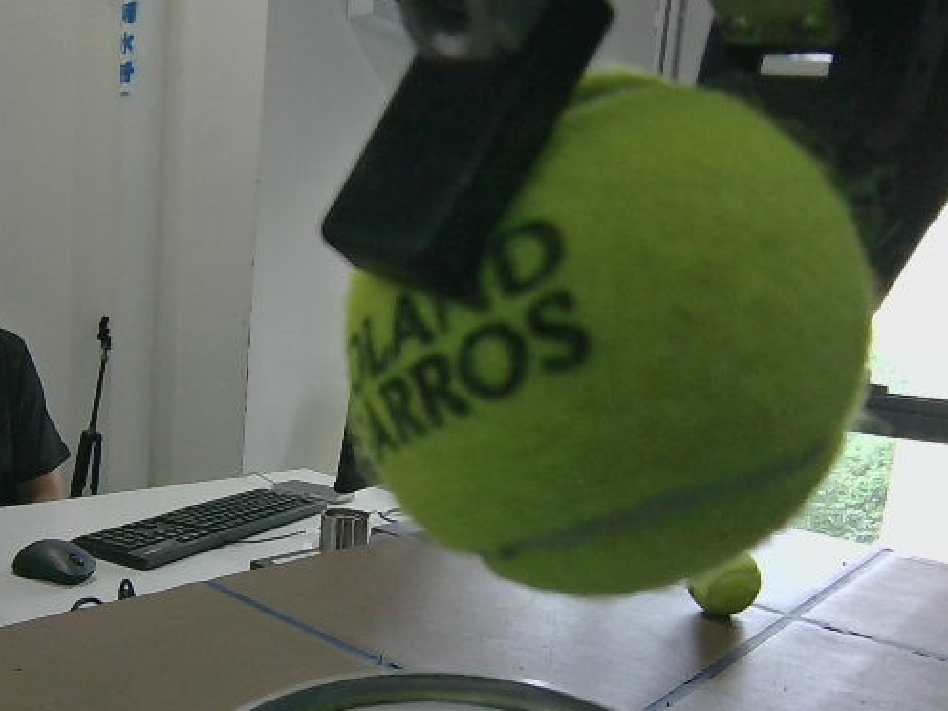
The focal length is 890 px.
Query: Jaw opening for the ball at (604,425), in metres?
Result: 0.075
Query: At what distance from the camera does the ball at (604,425) appear, in metres?
Result: 0.115
